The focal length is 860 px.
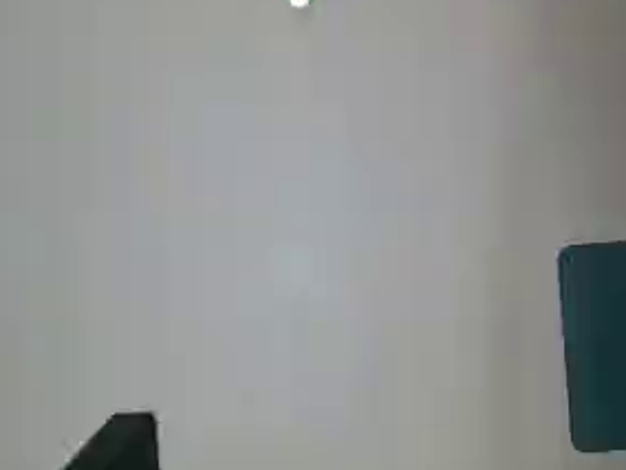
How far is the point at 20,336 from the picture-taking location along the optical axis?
681 millimetres

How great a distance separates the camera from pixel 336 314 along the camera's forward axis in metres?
0.637

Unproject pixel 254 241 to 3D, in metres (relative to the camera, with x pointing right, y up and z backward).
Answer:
(-0.040, -0.004, -0.632)

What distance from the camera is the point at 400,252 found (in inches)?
24.28

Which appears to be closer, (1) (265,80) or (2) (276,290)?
(1) (265,80)

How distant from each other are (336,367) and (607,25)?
314 mm

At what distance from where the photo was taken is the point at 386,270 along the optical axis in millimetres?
622

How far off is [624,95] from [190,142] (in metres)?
0.305

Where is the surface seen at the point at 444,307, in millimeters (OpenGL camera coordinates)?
(96, -53, -623)

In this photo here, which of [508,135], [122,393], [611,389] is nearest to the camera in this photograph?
[508,135]

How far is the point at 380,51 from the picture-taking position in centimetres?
58.0

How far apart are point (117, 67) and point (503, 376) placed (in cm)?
35.3

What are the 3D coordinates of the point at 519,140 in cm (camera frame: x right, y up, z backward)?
(14.3, 6.6, -58.1)

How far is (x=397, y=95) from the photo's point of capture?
0.586 meters

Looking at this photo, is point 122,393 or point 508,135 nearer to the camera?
point 508,135

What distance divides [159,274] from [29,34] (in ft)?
0.624

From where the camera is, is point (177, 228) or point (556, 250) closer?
point (556, 250)

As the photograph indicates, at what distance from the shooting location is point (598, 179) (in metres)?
0.579

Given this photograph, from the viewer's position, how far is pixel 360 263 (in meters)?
0.624

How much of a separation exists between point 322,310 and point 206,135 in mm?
150

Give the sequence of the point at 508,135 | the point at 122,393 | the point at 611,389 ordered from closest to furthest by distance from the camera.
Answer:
the point at 508,135 → the point at 611,389 → the point at 122,393

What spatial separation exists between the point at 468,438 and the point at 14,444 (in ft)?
1.127

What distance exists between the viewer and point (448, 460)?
25.81 inches
